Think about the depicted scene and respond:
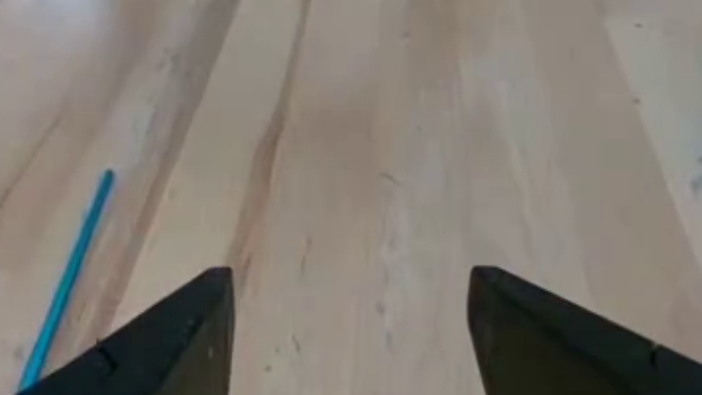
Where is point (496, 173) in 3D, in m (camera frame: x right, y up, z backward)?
(0.070, 0.012, -0.316)

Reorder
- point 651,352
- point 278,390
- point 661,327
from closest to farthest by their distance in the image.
point 651,352 → point 278,390 → point 661,327

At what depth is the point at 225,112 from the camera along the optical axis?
33.6cm

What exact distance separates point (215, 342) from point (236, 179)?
22.0 cm

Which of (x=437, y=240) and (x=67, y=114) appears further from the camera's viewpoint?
(x=67, y=114)

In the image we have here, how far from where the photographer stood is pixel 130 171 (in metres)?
0.30

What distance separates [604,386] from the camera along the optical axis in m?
0.07

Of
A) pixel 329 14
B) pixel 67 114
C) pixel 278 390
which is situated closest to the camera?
pixel 278 390

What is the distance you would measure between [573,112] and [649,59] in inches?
3.19

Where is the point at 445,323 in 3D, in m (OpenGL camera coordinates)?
(0.036, -0.049, -0.253)

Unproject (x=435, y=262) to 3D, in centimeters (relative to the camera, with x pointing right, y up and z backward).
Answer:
(3.5, -2.7, -27.5)

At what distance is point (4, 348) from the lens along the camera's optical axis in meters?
0.23

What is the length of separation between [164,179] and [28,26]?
6.96 inches

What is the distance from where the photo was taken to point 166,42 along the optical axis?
380mm

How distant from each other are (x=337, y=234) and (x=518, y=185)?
93 mm

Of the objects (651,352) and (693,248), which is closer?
(651,352)

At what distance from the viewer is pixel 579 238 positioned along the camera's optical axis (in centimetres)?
29.0

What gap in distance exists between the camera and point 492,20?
16.45 inches

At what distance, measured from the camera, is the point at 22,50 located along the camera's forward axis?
0.37 metres

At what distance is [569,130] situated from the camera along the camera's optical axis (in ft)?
1.12

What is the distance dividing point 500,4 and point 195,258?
281mm

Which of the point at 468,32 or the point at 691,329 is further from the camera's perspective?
the point at 468,32

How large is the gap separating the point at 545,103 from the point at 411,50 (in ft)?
0.28
